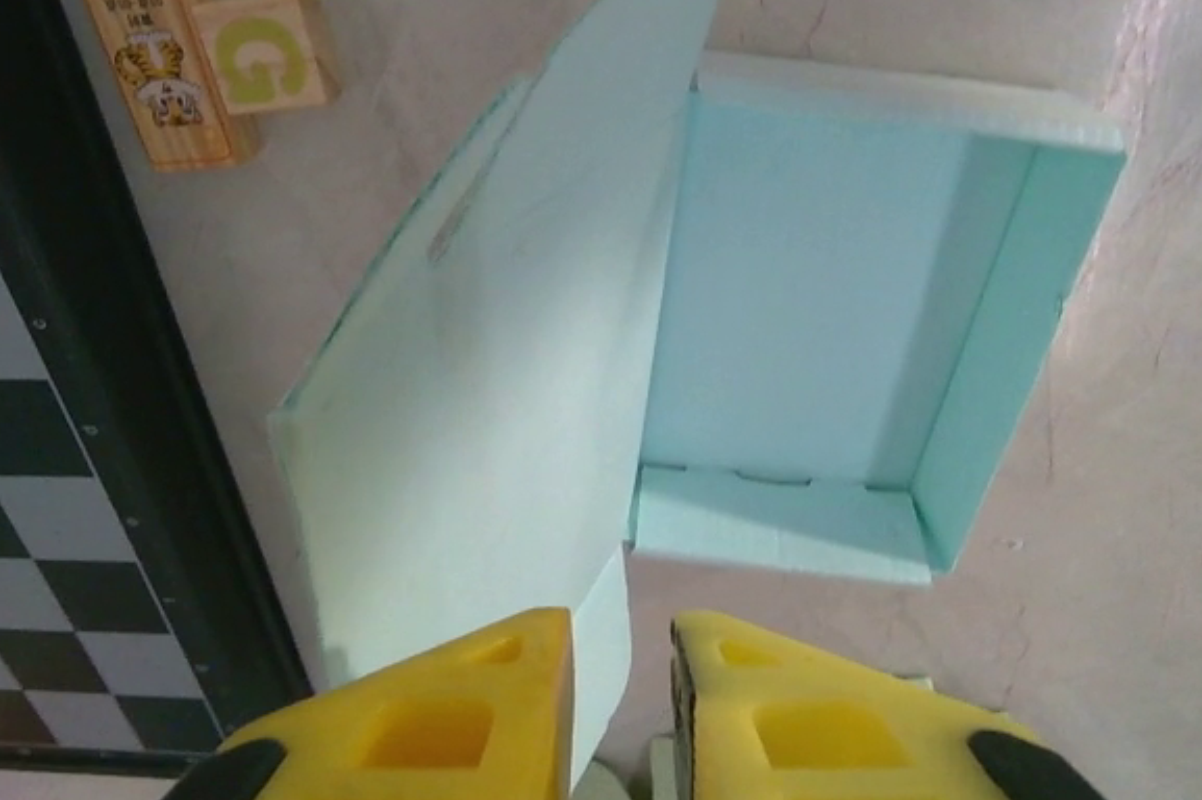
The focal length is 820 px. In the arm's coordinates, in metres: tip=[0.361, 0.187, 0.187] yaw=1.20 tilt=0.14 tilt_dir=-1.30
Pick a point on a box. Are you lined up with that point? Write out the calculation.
Box: pixel (780, 376)
Spot straight below the gripper: (681, 162)
Error right in the picture: about 0.036 m
Error up in the picture: about -0.075 m
Picture right, in the arm's axes = (cos(yaw), sin(yaw)) = (cos(1.20), sin(1.20)) = (0.362, 0.932)
Picture up, in the arm's axes = (-sin(yaw), cos(yaw)) = (-0.932, 0.362)
Move = error right * picture right + error up * picture up = 0.036 * (0.362, 0.932) + (-0.075) * (-0.932, 0.362) = (0.083, 0.006) m
Goal = tip + move = (0.361, 0.187) + (0.083, 0.006) = (0.444, 0.193) m
Length of the move = sqrt(0.083^2 + 0.006^2) = 0.083 m
Lined up (within 0.02 m)? 0.083 >= 0.02, so no
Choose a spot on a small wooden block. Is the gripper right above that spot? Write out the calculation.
Small wooden block: pixel (267, 42)
Spot straight below the gripper: (681, 162)
Error right in the picture: about -0.110 m
Error up in the picture: about 0.035 m
Picture right, in the arm's axes = (cos(yaw), sin(yaw)) = (cos(1.20), sin(1.20)) = (0.362, 0.932)
Picture up, in the arm's axes = (-sin(yaw), cos(yaw)) = (-0.932, 0.362)
Move = error right * picture right + error up * picture up = -0.110 * (0.362, 0.932) + 0.035 * (-0.932, 0.362) = (-0.072, -0.090) m
Goal = tip + move = (0.361, 0.187) + (-0.072, -0.090) = (0.289, 0.097) m
Length of the move = sqrt((-0.072)^2 + (-0.090)^2) = 0.115 m
Lined up (within 0.02 m)? 0.115 >= 0.02, so no
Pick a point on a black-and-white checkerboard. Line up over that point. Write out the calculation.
Black-and-white checkerboard: pixel (67, 657)
Spot straight below the gripper: (681, 162)
Error right in the picture: about -0.237 m
Error up in the picture: about -0.195 m
Picture right, in the arm's axes = (cos(yaw), sin(yaw)) = (cos(1.20), sin(1.20)) = (0.362, 0.932)
Picture up, in the arm's axes = (-sin(yaw), cos(yaw)) = (-0.932, 0.362)
Move = error right * picture right + error up * picture up = -0.237 * (0.362, 0.932) + (-0.195) * (-0.932, 0.362) = (0.096, -0.291) m
Goal = tip + move = (0.361, 0.187) + (0.096, -0.291) = (0.457, -0.104) m
Length of the move = sqrt(0.096^2 + (-0.291)^2) = 0.306 m
Lined up before moving (within 0.02 m)? 0.306 >= 0.02, so no
